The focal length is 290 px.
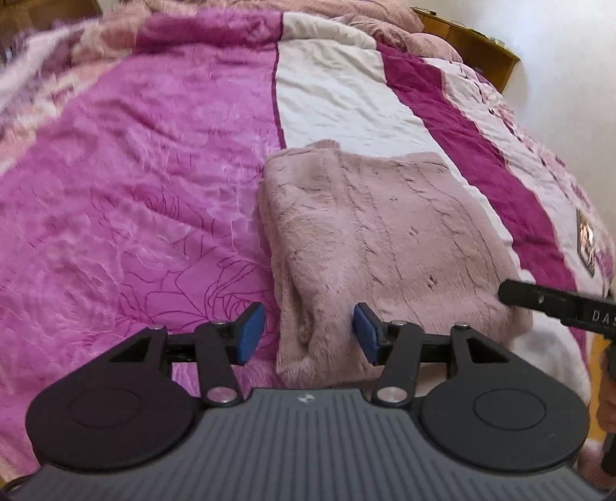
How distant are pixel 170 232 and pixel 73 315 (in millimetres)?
112

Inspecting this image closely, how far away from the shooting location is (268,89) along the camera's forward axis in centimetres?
47.5

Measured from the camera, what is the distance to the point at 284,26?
620 mm

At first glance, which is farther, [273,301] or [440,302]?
[273,301]

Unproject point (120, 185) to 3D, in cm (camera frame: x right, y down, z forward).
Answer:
(-19.6, -5.9, 25.2)

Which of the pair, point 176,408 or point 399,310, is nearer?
point 176,408

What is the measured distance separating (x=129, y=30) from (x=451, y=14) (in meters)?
2.995

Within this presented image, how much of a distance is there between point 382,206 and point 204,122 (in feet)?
0.895

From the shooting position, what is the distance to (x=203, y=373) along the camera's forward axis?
0.067m

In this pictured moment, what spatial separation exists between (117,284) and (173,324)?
58mm

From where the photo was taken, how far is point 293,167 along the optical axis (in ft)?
0.776

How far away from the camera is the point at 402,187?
0.282m

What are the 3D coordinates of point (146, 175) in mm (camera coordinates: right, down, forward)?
(-172, -71, 270)

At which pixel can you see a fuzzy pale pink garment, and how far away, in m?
(385, 239), 0.221 m

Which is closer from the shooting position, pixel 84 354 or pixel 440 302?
pixel 84 354

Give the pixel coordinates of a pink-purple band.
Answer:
[135, 174]

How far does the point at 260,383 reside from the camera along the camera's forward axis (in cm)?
16.9

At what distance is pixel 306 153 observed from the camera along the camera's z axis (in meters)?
0.256

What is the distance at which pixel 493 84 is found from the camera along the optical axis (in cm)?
173.0
